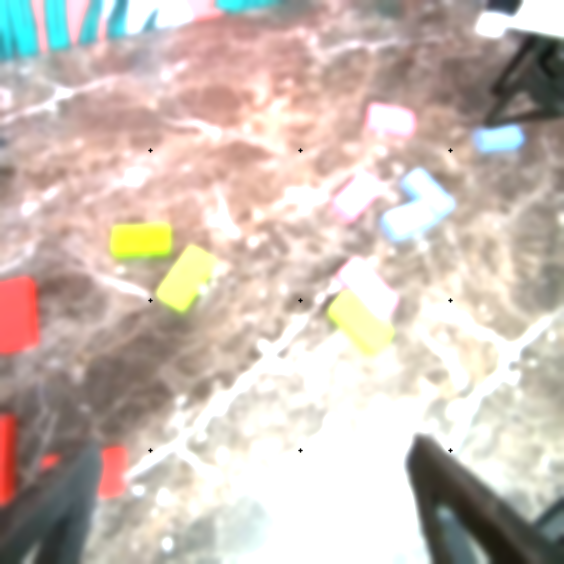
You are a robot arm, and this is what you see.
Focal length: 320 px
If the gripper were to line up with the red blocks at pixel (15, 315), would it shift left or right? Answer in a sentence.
I'd say left.
